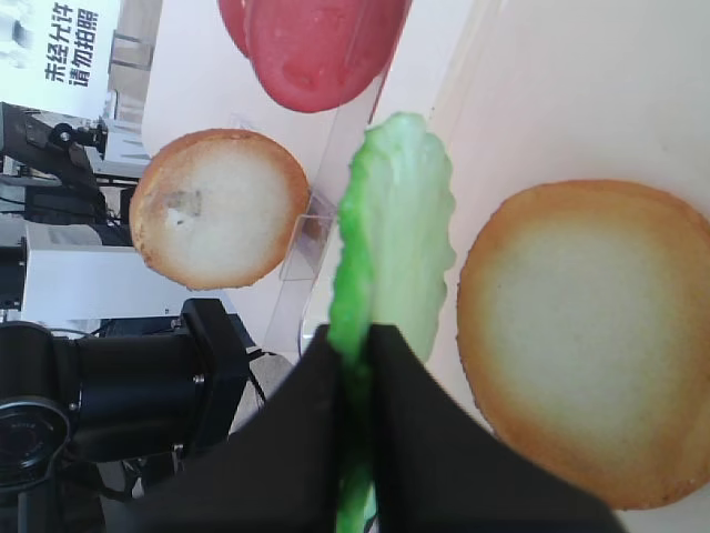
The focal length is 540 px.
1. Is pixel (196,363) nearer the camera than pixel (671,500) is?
no
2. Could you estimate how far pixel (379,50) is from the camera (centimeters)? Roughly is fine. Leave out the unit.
25
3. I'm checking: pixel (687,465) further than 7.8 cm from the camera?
yes
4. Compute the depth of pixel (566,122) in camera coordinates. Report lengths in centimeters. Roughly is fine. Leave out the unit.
19
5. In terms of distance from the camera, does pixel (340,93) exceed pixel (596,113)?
yes
